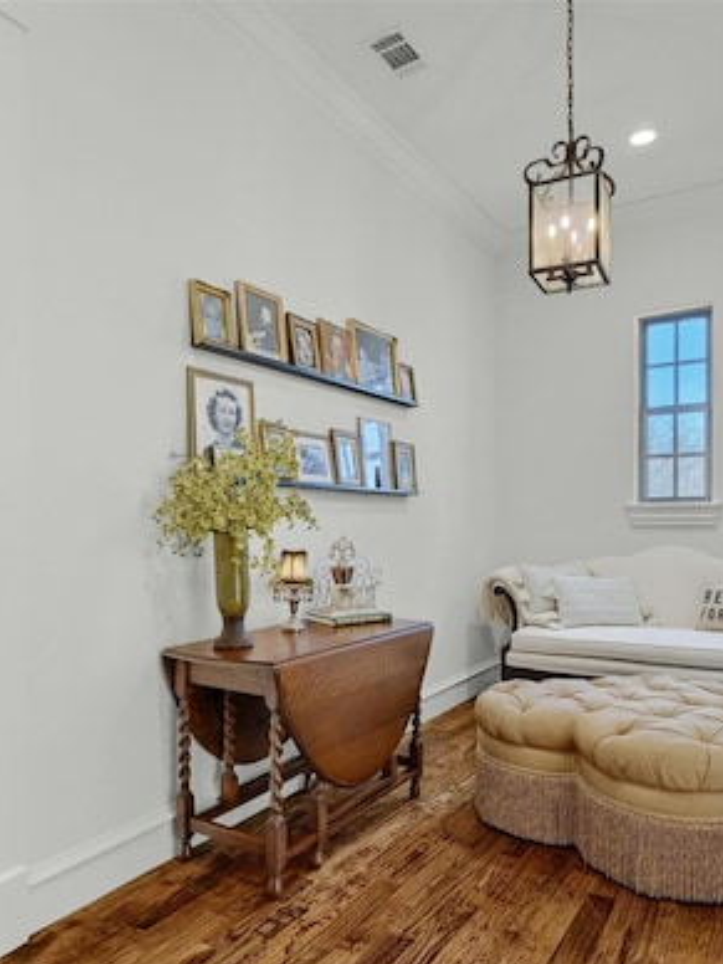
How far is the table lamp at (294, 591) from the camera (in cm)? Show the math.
Endpoints: (294, 549), (294, 632)
Real size ≈ 27.9 cm
Size in the image = 632 - 549 = 83 px
Focal length ≈ 740 px
Depth = focal length · real size / size in the image = 740 · 27.9 / 83 = 248.7 cm
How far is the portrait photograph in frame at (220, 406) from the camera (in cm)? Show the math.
Endpoints: (195, 368), (195, 455)
Real size ≈ 29.4 cm
Size in the image = 455 - 368 = 87 px
Depth = focal length · real size / size in the image = 740 · 29.4 / 87 = 250.1 cm
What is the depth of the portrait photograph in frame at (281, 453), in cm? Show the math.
Endpoints: (273, 421), (287, 485)
Real size ≈ 24.3 cm
Size in the image = √((287 - 273)² + (485 - 421)²) = 66 px
Depth = focal length · real size / size in the image = 740 · 24.3 / 66 = 272.5 cm
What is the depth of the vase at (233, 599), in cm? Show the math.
Endpoints: (230, 532), (233, 651)
Real size ≈ 36.1 cm
Size in the image = √((233 - 230)² + (651 - 532)²) = 119 px
Depth = focal length · real size / size in the image = 740 · 36.1 / 119 = 224.5 cm
